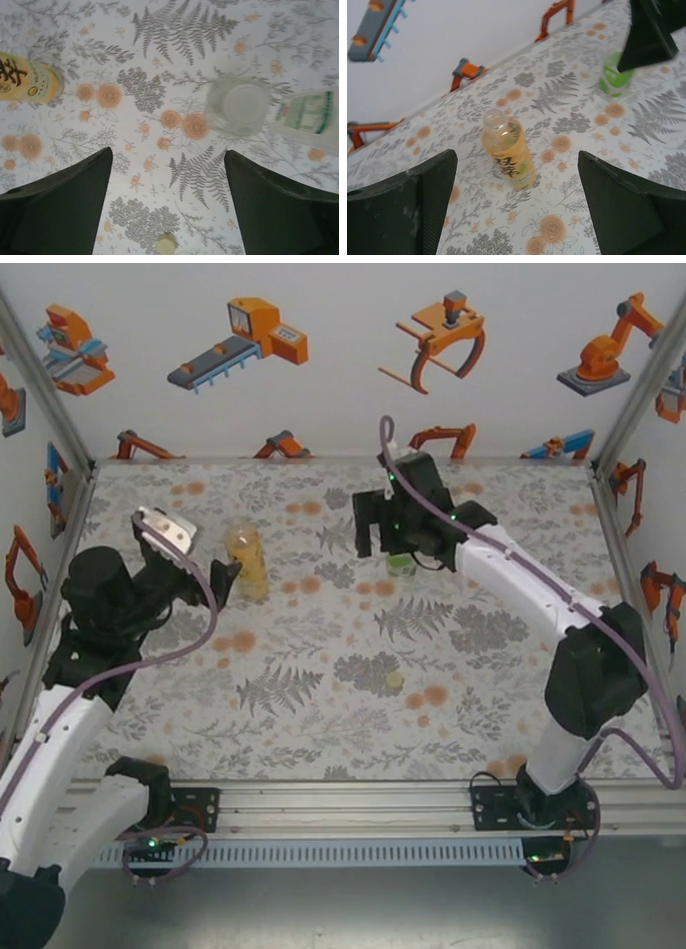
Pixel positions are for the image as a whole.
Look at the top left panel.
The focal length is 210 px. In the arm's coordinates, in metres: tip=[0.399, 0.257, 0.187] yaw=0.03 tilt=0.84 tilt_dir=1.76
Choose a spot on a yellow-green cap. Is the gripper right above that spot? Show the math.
Yellow-green cap: pixel (167, 244)
Where the gripper would land: (189, 135)
Error right in the picture: about -0.033 m
Error up in the picture: about -0.176 m
Picture right, in the arm's axes = (cos(yaw), sin(yaw)) = (cos(0.03), sin(0.03)) = (1.000, 0.030)
Picture up, in the arm's axes = (-sin(yaw), cos(yaw)) = (-0.030, 1.000)
Move = error right * picture right + error up * picture up = -0.033 * (1.000, 0.030) + (-0.176) * (-0.030, 1.000) = (-0.028, -0.177) m
Target = tip + move = (0.399, 0.257) + (-0.028, -0.177) = (0.371, 0.080) m
Length of the move = sqrt((-0.028)^2 + (-0.177)^2) = 0.179 m
Lined up (within 0.02 m)? 0.179 >= 0.02, so no
